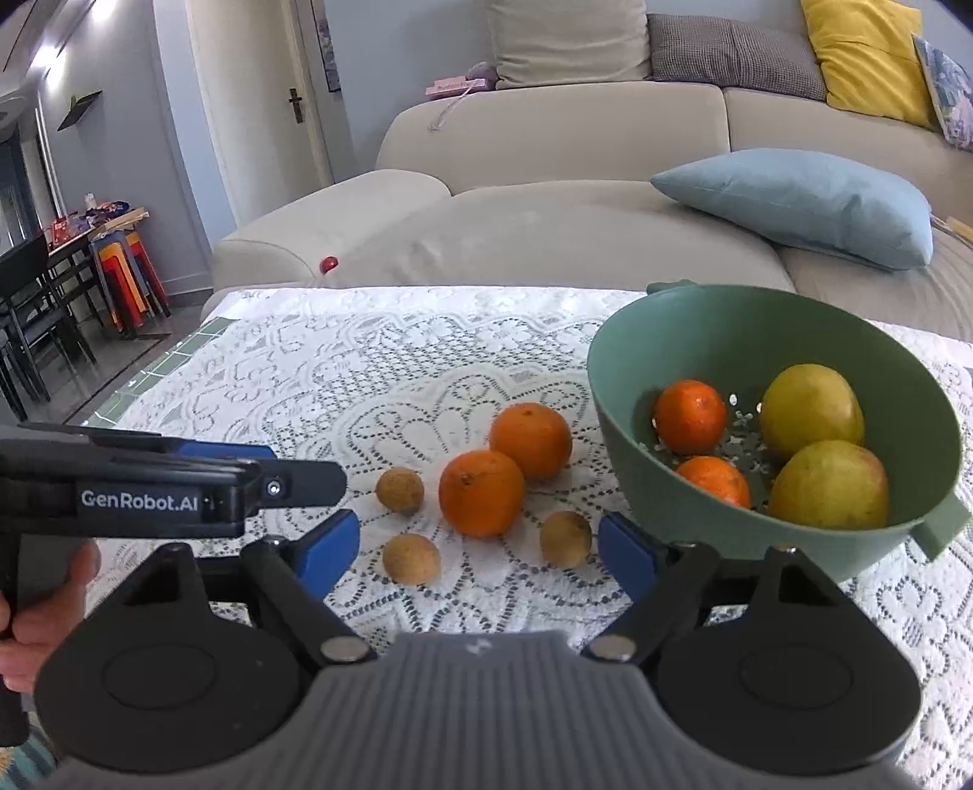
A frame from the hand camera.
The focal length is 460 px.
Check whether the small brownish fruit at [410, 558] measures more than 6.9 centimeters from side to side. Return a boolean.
False
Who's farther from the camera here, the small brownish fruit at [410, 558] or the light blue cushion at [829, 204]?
The light blue cushion
